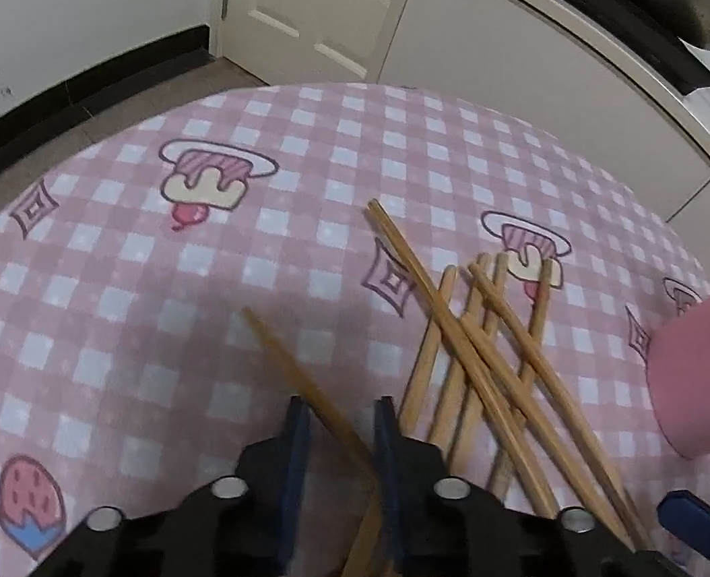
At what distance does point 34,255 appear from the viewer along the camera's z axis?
124 mm

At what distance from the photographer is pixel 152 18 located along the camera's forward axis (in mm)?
1085

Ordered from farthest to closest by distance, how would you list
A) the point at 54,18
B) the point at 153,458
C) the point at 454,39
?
the point at 54,18
the point at 454,39
the point at 153,458

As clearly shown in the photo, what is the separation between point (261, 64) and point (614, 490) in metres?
1.499

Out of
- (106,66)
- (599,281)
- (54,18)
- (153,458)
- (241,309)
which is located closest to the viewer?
(153,458)

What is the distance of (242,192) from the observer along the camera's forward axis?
0.163 meters

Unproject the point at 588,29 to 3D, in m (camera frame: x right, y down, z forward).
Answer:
(0.220, -0.245, 0.290)

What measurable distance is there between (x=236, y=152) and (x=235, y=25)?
141.7 cm

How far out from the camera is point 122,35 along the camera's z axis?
104.6 cm

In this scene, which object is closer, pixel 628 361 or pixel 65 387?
pixel 65 387

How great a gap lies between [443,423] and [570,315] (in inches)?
3.52

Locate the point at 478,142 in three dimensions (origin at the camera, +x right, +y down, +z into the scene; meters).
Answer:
(0.072, -0.085, 0.224)

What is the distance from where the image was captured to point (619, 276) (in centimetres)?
20.1

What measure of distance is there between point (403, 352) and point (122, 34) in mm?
1480

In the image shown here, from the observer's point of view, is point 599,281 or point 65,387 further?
point 599,281

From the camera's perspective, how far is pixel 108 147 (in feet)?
0.520

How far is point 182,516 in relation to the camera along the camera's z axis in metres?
0.065

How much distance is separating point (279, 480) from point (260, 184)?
12.3 centimetres

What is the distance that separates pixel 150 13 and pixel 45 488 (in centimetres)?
151.7

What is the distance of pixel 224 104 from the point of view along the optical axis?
0.622 ft

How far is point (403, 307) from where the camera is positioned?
0.154 metres

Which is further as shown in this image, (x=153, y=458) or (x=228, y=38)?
(x=228, y=38)

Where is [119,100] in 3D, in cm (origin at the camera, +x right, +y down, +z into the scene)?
(-78.7, -64.9, 114.4)
